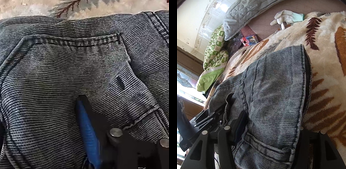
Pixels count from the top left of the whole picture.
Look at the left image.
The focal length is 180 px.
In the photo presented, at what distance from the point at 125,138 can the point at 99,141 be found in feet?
0.043

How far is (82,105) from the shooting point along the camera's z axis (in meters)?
0.109

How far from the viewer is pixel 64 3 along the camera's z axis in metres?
0.241

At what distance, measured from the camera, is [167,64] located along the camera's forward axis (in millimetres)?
136

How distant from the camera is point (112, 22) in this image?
15.0 cm

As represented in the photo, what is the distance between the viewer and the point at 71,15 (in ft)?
0.750

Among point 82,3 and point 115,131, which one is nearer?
point 115,131

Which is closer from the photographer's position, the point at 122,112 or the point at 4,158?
the point at 4,158

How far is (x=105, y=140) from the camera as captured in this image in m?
0.080

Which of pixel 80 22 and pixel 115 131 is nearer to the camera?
pixel 115 131

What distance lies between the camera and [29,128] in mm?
98

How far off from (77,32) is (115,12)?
0.131 metres

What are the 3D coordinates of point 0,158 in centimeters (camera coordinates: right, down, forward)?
(-4.6, 4.6, 8.8)

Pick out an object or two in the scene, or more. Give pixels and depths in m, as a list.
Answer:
- grey washed jeans [98, 64]: 0.136 m

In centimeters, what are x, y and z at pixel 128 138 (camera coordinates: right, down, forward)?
(2.2, 2.6, 8.0)

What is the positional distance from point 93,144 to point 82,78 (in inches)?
2.31

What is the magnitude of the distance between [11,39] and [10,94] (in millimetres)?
49

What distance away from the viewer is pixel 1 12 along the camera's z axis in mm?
218
